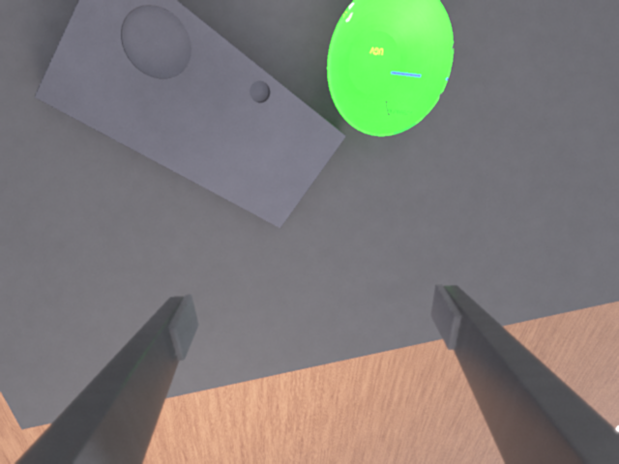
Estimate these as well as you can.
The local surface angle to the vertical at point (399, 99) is 47 deg.
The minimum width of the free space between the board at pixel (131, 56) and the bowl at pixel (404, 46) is 0.015 m.
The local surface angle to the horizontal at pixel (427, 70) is 46 deg.
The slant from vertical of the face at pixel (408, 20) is 47 deg.
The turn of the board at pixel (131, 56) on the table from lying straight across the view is 38 deg.
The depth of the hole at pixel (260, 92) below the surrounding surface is 0.007 m.
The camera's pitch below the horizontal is 57 deg.
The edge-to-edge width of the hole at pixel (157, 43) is 0.042 m.
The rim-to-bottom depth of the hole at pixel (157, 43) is 0.003 m.
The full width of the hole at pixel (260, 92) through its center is 0.015 m.
